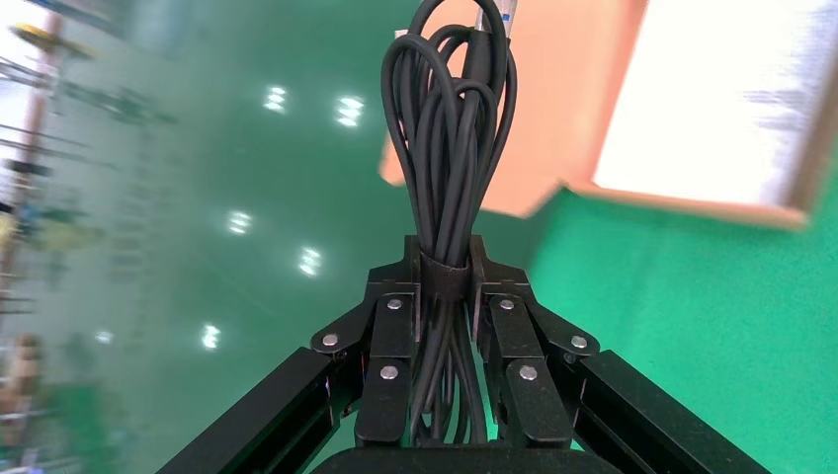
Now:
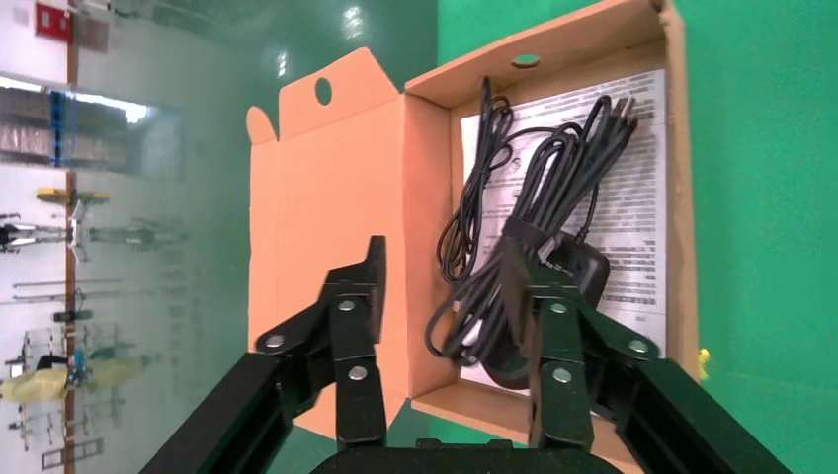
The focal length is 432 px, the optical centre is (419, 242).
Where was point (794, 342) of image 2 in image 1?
out of view
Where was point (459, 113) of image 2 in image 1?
out of view
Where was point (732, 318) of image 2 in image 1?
out of view
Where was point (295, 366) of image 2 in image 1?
on the gripper
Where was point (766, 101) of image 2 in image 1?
out of view
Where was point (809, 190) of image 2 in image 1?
out of view
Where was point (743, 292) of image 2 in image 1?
out of view
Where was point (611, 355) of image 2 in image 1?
on the gripper
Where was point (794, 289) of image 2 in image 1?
out of view
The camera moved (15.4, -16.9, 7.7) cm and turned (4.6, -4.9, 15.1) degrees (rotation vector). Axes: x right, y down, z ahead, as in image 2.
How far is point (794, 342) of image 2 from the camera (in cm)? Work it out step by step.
In image 1: out of view, so can't triangulate
Estimated depth: about 19.8 cm
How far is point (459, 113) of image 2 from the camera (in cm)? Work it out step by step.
In image 1: out of view, so can't triangulate
Estimated depth: about 32.9 cm
